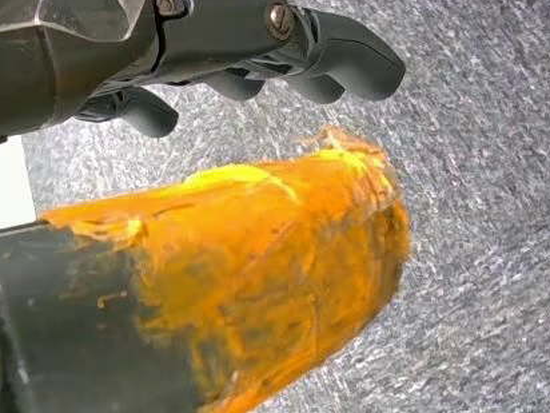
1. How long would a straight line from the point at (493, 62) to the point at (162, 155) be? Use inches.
It comes to 22.0 in.
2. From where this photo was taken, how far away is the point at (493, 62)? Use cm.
Close to 57.2 cm.
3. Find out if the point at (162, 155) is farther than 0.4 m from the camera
yes
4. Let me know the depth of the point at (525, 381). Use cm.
I'd estimate 52.6 cm.
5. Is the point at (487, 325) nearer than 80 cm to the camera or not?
yes
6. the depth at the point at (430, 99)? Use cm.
I'd estimate 61.8 cm.
